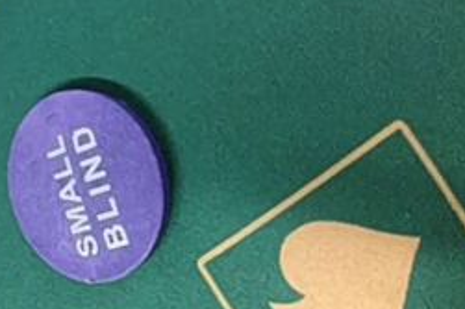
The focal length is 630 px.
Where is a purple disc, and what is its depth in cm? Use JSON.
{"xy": [87, 173], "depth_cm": 14.7}
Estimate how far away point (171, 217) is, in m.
0.141
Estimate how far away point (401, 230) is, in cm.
11.4
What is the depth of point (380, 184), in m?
0.116
